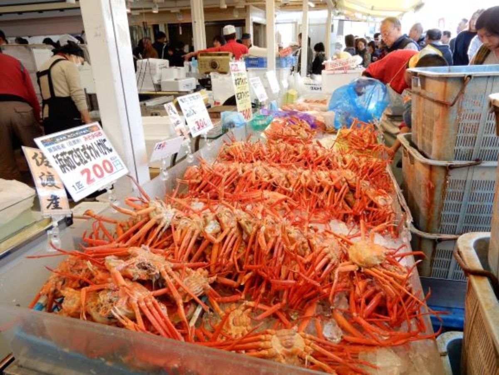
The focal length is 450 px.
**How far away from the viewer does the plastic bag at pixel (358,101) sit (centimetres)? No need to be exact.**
Roughly 311cm.

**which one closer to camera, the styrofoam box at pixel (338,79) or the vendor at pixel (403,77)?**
The vendor.

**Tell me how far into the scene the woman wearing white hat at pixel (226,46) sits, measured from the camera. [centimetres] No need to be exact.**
Roughly 484cm.

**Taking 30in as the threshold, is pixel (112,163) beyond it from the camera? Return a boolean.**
True

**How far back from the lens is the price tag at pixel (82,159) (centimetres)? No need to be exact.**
Roughly 165cm.

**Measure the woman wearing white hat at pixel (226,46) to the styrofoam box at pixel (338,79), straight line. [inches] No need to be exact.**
Roughly 55in.

